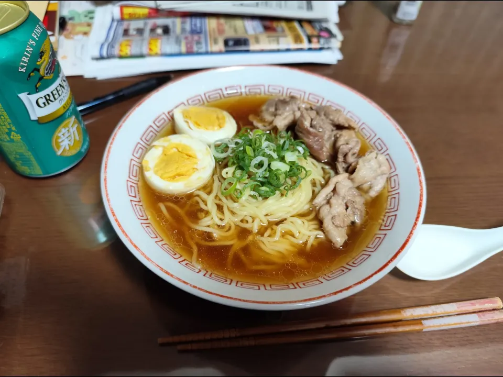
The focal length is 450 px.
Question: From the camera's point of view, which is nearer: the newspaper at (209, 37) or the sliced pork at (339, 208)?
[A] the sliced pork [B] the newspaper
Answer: [A] the sliced pork

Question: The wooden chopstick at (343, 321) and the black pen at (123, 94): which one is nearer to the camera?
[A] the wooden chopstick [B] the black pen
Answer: [A] the wooden chopstick

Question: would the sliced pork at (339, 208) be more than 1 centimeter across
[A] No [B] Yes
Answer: [B] Yes

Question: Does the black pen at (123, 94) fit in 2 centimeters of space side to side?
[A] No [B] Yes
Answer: [B] Yes

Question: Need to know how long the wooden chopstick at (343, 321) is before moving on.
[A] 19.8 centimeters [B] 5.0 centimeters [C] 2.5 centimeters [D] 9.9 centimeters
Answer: [A] 19.8 centimeters

